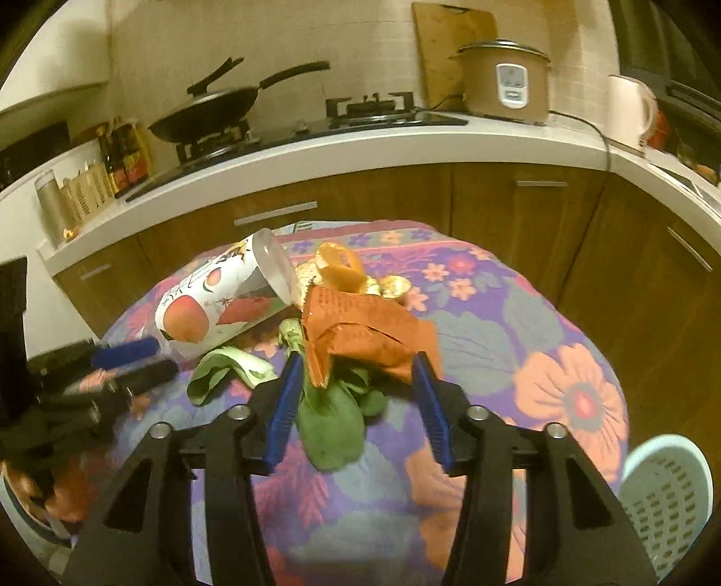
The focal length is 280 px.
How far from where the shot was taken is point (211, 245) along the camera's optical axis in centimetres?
44.1

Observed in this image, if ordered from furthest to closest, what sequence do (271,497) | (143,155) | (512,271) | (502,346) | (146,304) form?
(143,155) > (146,304) > (512,271) > (502,346) > (271,497)

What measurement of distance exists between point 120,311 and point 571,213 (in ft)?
3.549

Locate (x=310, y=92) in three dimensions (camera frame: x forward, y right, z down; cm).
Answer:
(73.8, -16.5, -66.7)

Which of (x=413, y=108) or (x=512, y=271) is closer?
(x=512, y=271)

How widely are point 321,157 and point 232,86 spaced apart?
0.681 meters

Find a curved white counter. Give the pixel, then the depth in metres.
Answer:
(360, 149), 0.367 metres

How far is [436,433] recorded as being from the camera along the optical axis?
7.7 cm

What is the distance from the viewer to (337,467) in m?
0.145

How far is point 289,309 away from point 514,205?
18.09 inches

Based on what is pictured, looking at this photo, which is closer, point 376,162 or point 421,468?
point 421,468

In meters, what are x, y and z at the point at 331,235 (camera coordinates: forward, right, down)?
(0.362, -0.038, -0.076)

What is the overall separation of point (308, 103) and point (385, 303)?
879mm

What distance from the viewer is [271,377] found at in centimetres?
20.0

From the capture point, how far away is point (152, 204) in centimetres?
36.4

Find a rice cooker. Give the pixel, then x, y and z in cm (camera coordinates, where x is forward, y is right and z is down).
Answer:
(504, 85), at (47.4, 35.9, -51.5)

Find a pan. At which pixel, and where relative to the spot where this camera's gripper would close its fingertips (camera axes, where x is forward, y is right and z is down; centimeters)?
(207,112), offset (34.1, -35.3, -45.4)

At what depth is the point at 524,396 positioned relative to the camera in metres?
0.157

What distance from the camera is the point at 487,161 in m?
0.389

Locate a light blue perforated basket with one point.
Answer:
(666,501)

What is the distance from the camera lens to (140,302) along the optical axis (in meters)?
0.331

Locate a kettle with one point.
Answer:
[631, 112]

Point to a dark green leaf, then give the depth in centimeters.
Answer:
[333,428], 15.3 centimeters
